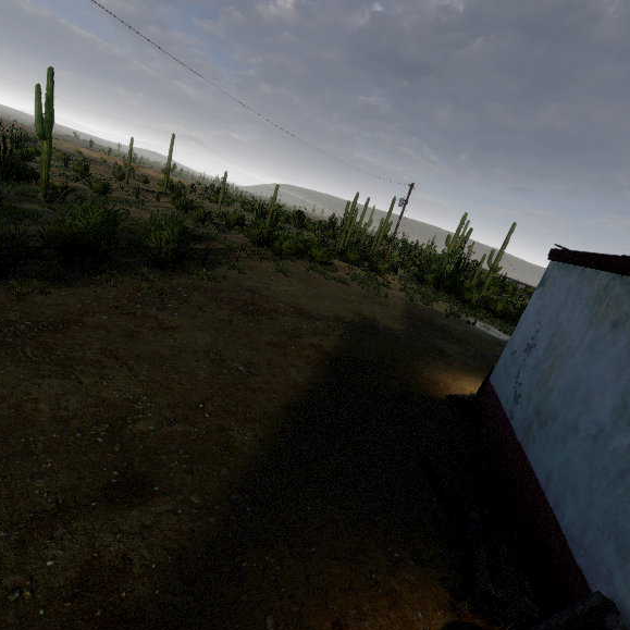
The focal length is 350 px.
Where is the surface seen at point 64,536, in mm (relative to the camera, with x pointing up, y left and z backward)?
(-2152, 2433, -3339)

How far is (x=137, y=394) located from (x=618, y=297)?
24.5 feet

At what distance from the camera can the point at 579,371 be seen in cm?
536

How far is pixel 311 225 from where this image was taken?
211 feet

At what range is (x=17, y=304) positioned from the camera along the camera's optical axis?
298 inches

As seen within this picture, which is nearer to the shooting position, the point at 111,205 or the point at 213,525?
the point at 213,525

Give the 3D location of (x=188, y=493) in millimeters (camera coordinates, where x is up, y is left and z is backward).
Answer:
(-2159, 1535, -4198)

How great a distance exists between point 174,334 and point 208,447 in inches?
149

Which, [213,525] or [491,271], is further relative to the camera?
[491,271]

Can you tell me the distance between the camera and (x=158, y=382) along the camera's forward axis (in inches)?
239

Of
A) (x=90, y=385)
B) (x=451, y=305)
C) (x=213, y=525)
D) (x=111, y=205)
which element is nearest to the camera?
(x=213, y=525)

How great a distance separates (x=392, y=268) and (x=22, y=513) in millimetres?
35864

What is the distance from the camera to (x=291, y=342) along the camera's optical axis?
31.3ft

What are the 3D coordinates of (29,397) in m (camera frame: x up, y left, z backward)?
(-1.17, 4.06, -4.88)

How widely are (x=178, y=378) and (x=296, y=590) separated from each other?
3.99 m

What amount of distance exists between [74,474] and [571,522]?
596 cm

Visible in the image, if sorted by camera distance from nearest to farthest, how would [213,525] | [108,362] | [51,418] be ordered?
1. [213,525]
2. [51,418]
3. [108,362]

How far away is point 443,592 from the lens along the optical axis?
4.06 metres

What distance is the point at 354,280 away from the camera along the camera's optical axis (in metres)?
24.3

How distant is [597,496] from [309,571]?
3.39m

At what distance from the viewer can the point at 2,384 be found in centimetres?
497

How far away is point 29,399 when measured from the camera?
485cm

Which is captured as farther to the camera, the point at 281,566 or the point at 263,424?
the point at 263,424
